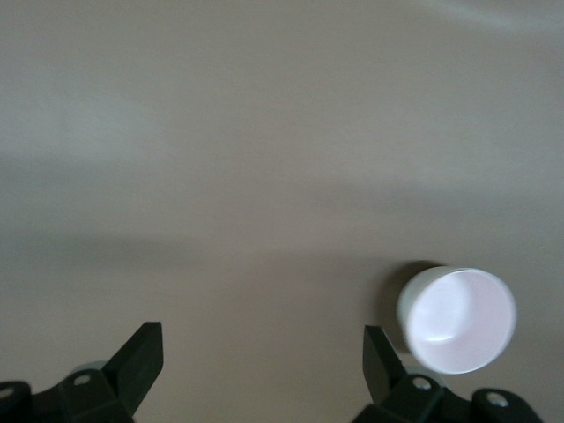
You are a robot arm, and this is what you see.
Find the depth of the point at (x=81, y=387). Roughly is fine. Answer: That's 4 inches.
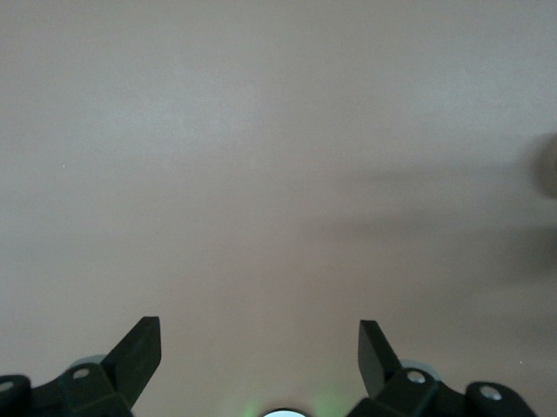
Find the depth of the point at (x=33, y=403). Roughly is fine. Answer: That's 4 inches.
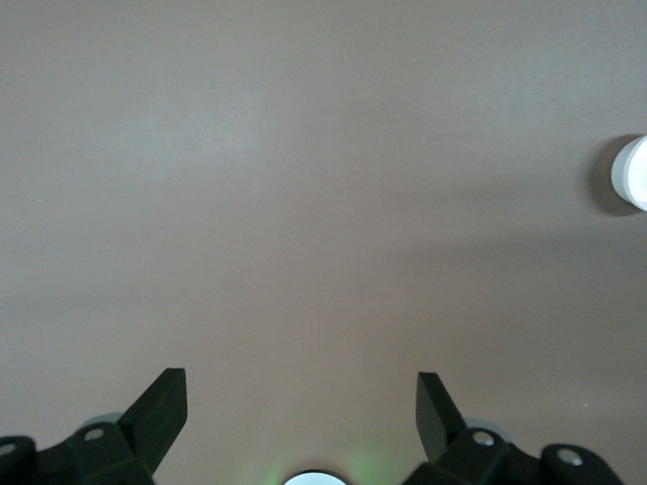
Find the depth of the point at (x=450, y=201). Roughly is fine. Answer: That's 23 inches.
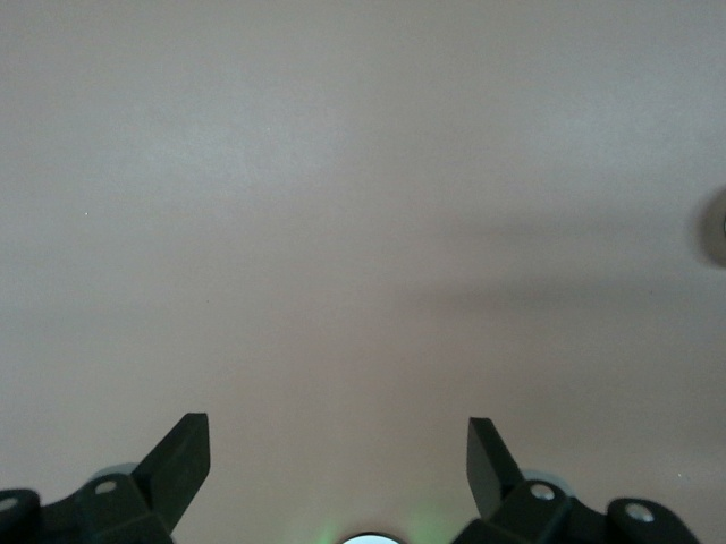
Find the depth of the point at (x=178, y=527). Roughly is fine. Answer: That's 28 inches.
